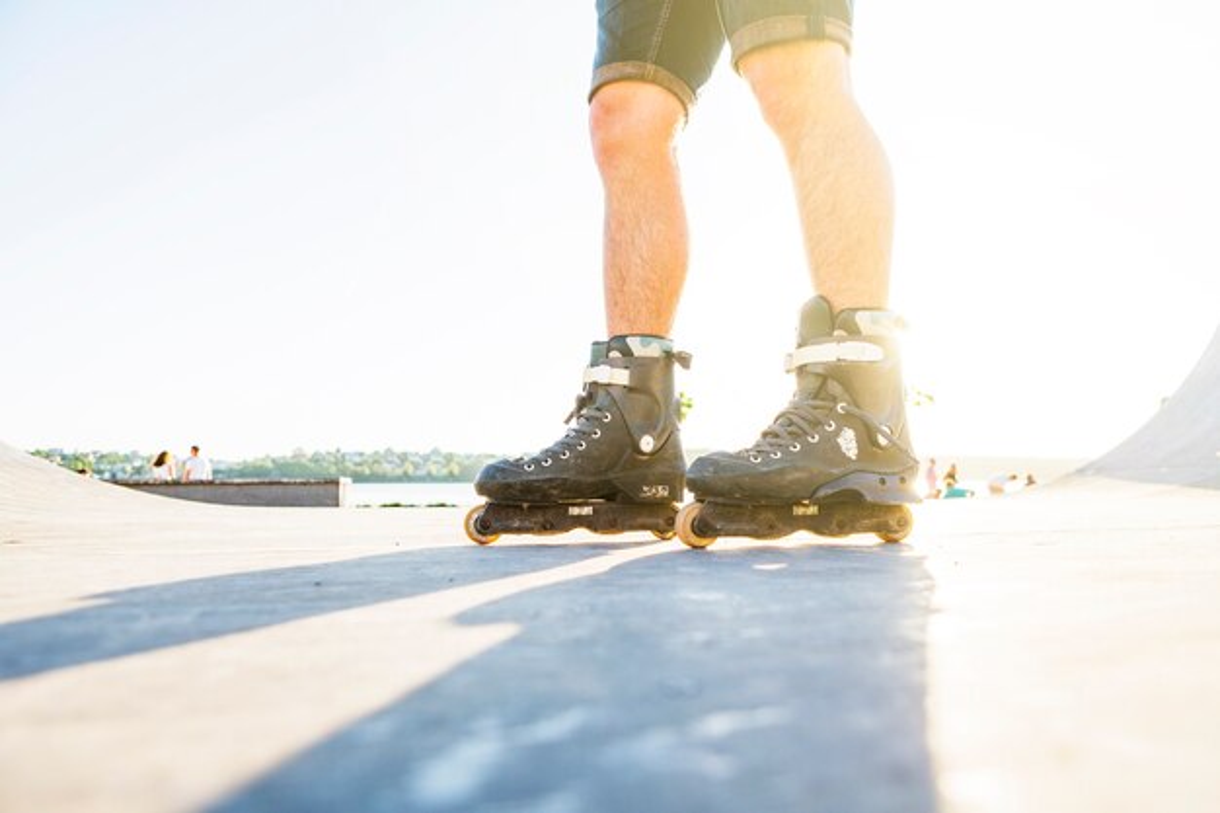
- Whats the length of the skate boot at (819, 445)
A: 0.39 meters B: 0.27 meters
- A
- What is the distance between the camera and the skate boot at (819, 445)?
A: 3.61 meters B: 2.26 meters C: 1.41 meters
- C
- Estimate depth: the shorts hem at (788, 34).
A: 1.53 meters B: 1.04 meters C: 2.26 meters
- A
